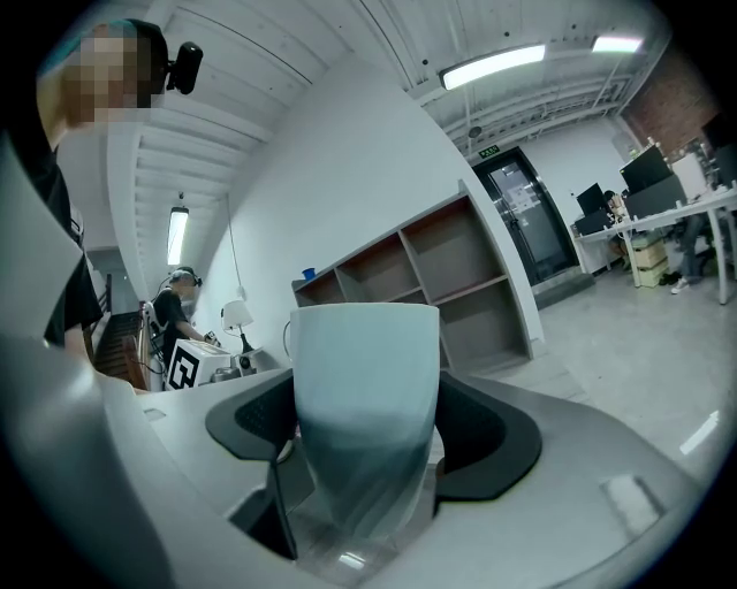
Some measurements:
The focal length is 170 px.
Operator: Does this frame include the pale blue cup? Return a boolean.
Robot: True
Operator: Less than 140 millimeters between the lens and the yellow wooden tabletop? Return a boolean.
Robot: I can't answer that: there isn't a yellow wooden tabletop in the photo.
